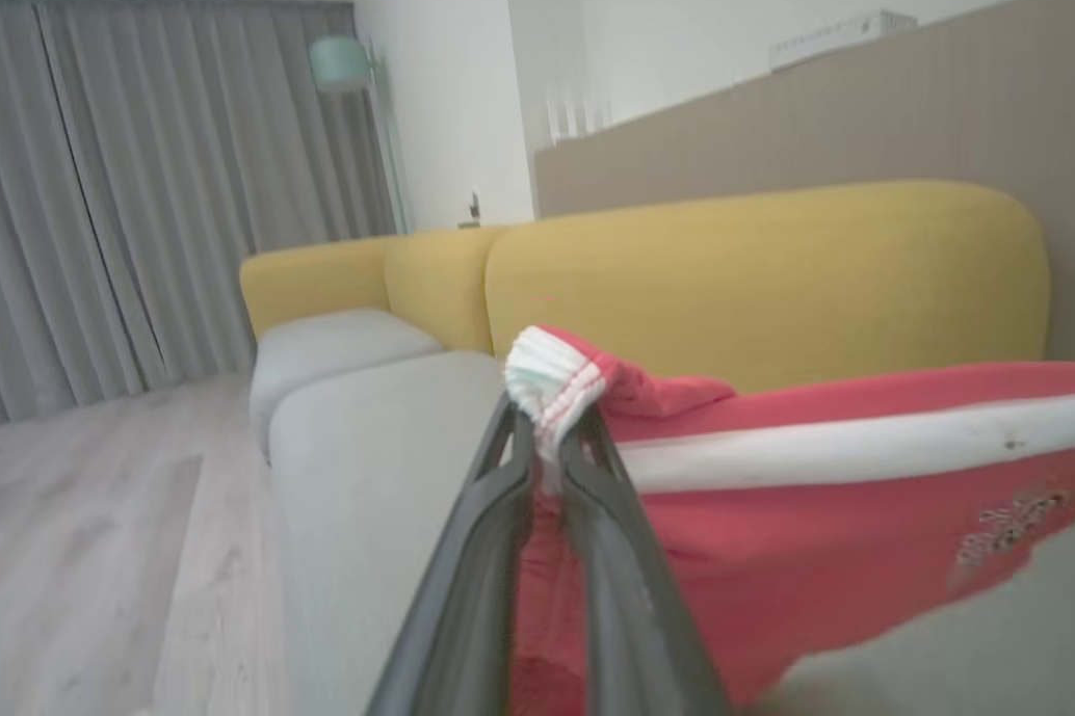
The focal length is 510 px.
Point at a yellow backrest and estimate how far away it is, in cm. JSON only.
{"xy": [765, 279], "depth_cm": 63.5}
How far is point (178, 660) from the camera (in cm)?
88.6
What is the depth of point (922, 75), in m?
0.695
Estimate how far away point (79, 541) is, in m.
1.311
